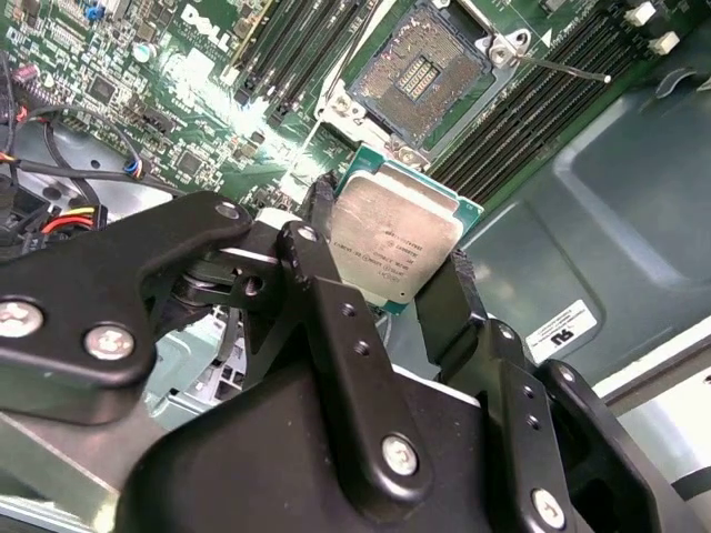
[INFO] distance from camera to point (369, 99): 23.7 centimetres.
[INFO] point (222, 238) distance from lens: 9.8 centimetres.
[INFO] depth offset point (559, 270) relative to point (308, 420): 13.6 centimetres.
